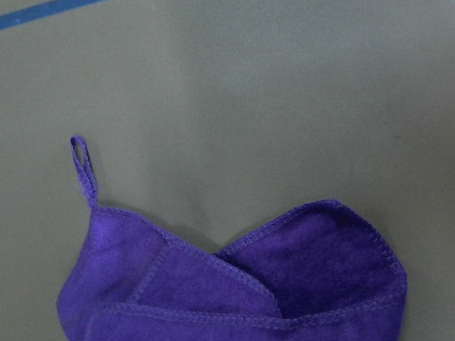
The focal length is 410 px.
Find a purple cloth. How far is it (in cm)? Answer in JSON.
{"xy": [310, 287], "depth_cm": 24.0}
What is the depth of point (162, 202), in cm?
26.1
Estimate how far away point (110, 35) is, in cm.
27.1
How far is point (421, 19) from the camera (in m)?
0.248
